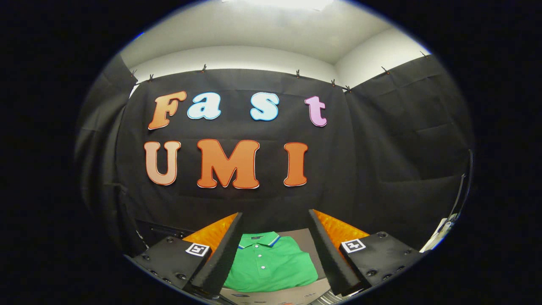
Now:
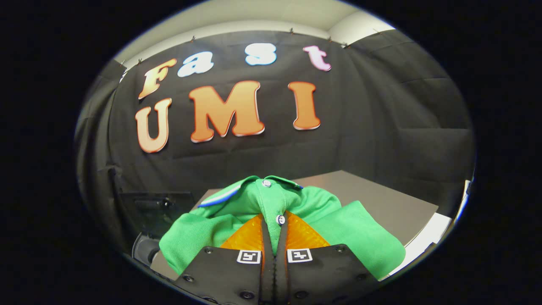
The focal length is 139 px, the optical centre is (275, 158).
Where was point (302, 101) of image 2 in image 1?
[293, 162]
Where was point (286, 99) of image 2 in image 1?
[280, 158]
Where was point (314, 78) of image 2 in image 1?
[308, 137]
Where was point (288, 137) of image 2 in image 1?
[278, 192]
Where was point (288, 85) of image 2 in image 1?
[284, 146]
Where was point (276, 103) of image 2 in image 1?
[271, 163]
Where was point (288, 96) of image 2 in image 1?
[282, 156]
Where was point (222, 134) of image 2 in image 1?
[224, 186]
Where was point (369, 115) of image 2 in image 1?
[351, 169]
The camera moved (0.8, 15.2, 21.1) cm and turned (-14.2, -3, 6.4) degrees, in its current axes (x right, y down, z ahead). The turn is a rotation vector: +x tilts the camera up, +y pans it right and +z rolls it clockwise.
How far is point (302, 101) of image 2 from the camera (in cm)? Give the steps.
In image 1: (293, 162)
Lens distortion: too large to triangulate
Estimated depth ≈ 74.1 cm
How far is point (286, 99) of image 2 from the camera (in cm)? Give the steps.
In image 1: (280, 158)
Lens distortion: too large to triangulate
Estimated depth ≈ 71.8 cm
